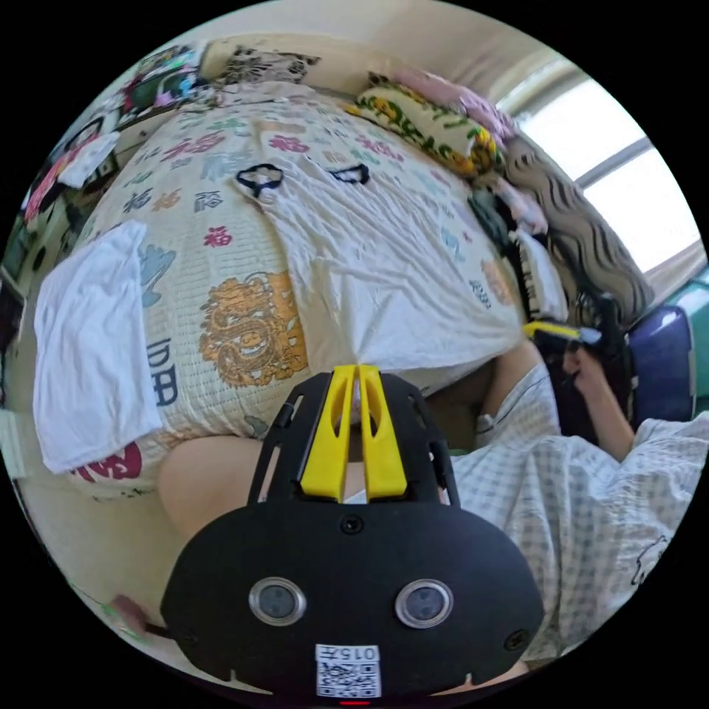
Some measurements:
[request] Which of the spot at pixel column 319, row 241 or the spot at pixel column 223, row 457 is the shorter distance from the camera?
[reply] spot at pixel column 223, row 457
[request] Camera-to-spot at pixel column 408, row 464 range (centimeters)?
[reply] 6.6
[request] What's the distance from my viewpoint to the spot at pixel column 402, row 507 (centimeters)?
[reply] 4.9
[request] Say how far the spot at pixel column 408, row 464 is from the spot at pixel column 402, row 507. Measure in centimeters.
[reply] 1.9
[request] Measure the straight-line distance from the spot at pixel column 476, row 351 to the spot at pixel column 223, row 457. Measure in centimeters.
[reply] 51.3
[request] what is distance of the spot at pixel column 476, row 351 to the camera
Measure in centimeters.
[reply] 43.8
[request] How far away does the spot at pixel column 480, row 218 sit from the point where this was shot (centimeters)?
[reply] 68.1
